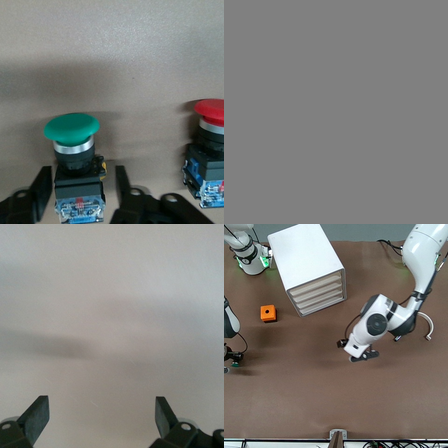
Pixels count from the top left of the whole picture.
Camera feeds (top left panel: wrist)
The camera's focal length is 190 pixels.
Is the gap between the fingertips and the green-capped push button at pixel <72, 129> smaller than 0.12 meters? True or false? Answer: True.
